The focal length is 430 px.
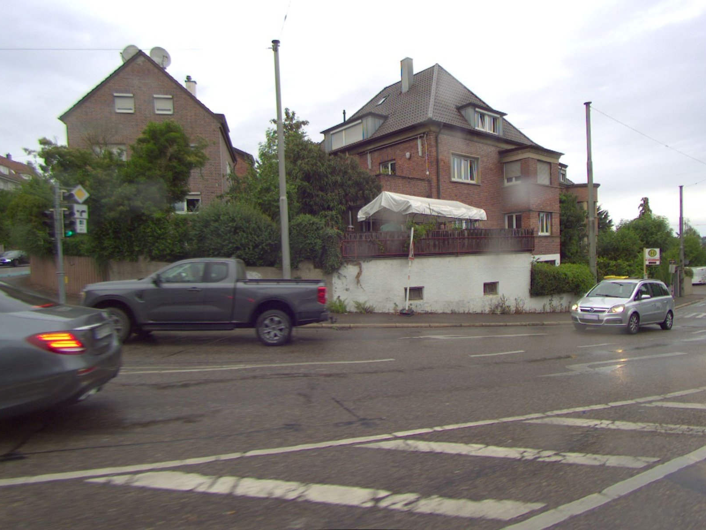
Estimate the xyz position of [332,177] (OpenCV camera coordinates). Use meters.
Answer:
(-0.87, -3.67, 19.02)

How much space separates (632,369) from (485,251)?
976cm

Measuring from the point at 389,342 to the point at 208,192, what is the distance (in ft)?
57.1

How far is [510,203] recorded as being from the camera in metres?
24.8

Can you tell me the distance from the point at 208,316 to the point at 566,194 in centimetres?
2884

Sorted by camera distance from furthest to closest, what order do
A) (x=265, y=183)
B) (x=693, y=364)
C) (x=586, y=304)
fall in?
(x=265, y=183)
(x=586, y=304)
(x=693, y=364)

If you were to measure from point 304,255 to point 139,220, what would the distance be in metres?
6.14

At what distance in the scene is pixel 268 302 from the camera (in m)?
9.33

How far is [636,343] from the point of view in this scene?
10.6 metres

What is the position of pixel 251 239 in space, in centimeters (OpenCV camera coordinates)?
(-351, -86, 1516)

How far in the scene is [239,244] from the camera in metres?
15.2

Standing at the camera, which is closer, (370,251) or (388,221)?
(370,251)

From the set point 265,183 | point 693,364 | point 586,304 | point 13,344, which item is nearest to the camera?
point 13,344

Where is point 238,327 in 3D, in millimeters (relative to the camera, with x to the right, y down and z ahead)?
(-2469, 1283, 9400)

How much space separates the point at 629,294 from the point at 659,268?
24.7m

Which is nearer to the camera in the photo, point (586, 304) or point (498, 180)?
point (586, 304)

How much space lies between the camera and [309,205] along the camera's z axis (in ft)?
60.3

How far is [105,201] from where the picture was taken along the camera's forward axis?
50.2 feet

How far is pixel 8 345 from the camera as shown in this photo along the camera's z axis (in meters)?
3.71

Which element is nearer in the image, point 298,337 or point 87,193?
point 298,337

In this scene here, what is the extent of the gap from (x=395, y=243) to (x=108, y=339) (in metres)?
11.7

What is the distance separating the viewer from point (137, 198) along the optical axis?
15.5 meters

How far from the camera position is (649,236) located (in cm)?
3233
